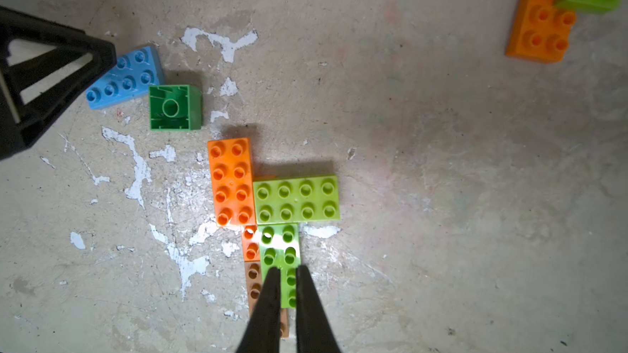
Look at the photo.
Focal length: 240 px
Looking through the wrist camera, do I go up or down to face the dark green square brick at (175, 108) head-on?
Up.

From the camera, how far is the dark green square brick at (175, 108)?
186 mm.

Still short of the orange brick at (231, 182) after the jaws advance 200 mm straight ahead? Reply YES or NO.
NO.

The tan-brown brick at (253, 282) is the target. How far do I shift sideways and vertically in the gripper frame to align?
Left by 28 mm, then down by 97 mm.

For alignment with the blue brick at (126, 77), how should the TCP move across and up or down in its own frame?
Left by 127 mm, then up by 47 mm.

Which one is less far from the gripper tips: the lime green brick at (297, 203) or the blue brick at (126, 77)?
The lime green brick.

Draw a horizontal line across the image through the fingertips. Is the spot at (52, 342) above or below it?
Below.

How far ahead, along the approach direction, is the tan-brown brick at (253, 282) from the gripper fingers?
67 mm.

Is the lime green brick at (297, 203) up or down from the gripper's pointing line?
Down.

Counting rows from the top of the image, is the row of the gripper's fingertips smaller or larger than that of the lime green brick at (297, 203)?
Larger.

